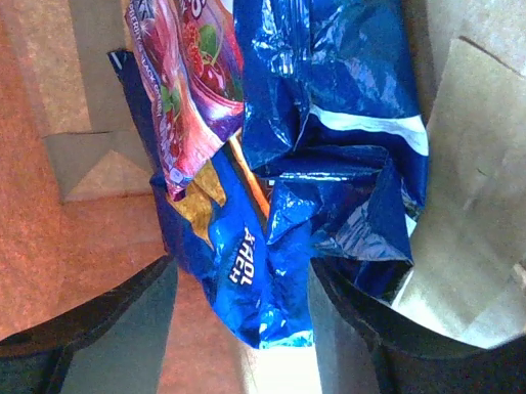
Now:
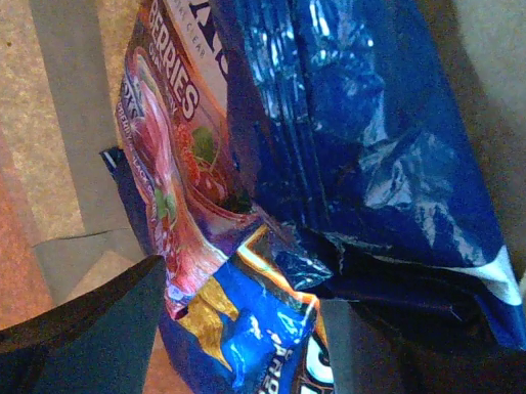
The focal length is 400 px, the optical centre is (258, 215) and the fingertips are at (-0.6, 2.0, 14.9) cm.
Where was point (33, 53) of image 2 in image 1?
out of view
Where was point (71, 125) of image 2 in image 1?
[82, 22]
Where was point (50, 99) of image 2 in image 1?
out of view
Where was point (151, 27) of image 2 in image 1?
out of view
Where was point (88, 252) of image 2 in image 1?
[93, 149]
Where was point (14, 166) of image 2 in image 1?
[29, 56]
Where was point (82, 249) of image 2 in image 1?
[87, 145]
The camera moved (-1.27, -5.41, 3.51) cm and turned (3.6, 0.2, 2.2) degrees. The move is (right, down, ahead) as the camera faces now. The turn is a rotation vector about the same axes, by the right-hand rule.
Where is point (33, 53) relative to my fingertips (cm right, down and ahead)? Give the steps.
Match in image 1: out of view, so can't triangulate
Depth ≈ 20.1 cm
Right of the camera ≈ -11.5 cm
Down from the camera ≈ -8.3 cm
From the fingertips = (right, down, depth) - fingertips = (-11.5, -8.3, 20.1) - (-0.6, 2.0, 14.9) = (-10.9, -10.3, 5.2) cm
Between the fingers? no
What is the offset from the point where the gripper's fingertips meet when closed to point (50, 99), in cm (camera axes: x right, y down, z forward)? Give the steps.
Match in image 1: out of view, so can't triangulate
Depth ≈ 21.7 cm
Right of the camera ≈ -11.4 cm
Down from the camera ≈ -6.4 cm
From the fingertips = (right, down, depth) - fingertips = (-11.4, -6.4, 21.7) - (-0.6, 2.0, 14.9) = (-10.8, -8.4, 6.8) cm
Between the fingers? no
